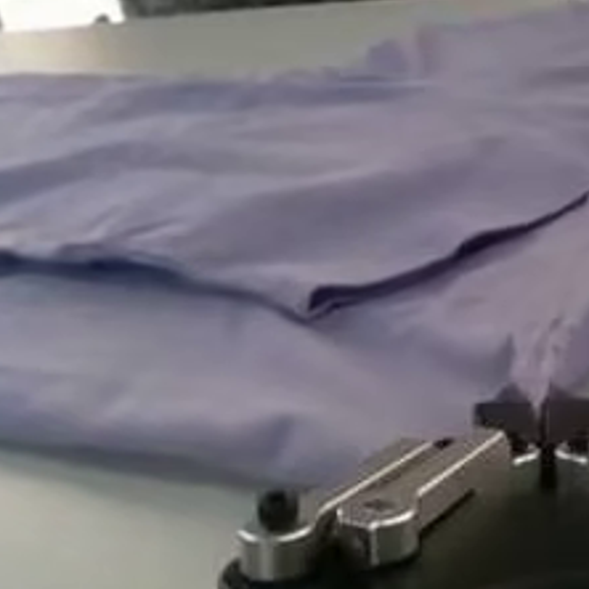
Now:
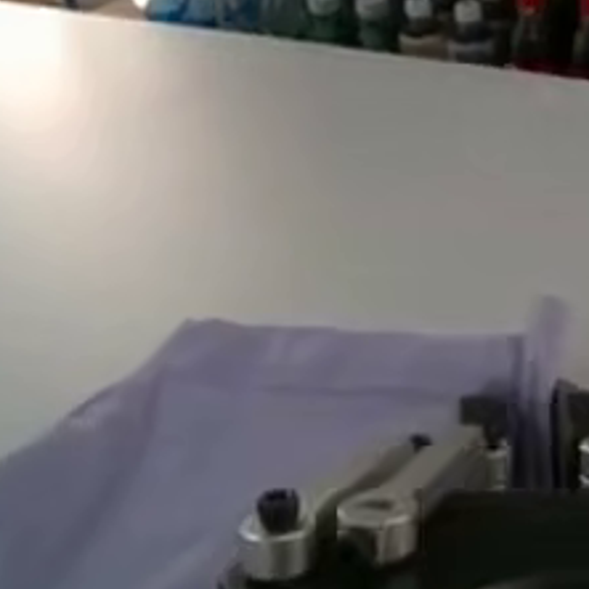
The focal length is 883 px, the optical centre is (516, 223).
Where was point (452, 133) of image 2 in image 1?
[392, 23]
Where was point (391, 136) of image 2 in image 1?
[355, 31]
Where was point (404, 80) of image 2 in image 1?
[350, 10]
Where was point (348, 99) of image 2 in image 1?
[318, 23]
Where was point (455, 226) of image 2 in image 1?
[413, 52]
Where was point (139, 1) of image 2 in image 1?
out of view
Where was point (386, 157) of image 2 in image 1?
[357, 38]
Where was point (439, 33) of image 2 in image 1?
hidden
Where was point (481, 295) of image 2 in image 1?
[439, 69]
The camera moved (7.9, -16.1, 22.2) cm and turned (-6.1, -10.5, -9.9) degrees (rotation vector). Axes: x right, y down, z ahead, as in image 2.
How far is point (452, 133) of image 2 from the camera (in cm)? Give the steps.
Same point in image 1: (392, 23)
Lens distortion: small
Without the rotation = (392, 23) rotated by (6.1, 10.5, 9.9) degrees = (598, -82)
Parallax in y = -82 - 133 = -215 px
Pixels from centre = -82 - 223 = -305 px
Depth = (focal length * move down - pixels from centre * move ahead) / parallax = (883 * (-16.1) - (-305) * 22.2) / (-215) = (-14216.3 - (-6771)) / (-215) = -7445.3 / (-215) = 34.6 cm
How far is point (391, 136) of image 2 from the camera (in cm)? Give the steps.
Same point in image 1: (355, 31)
Lens distortion: small
Without the rotation = (355, 31) rotated by (6.1, 10.5, 9.9) degrees = (560, -78)
Parallax in y = -78 - 136 = -214 px
Pixels from centre = -78 - 223 = -301 px
Depth = (focal length * move down - pixels from centre * move ahead) / parallax = (883 * (-16.1) - (-301) * 22.2) / (-214) = (-14216.3 - (-6682.2)) / (-214) = -7534.1 / (-214) = 35.2 cm
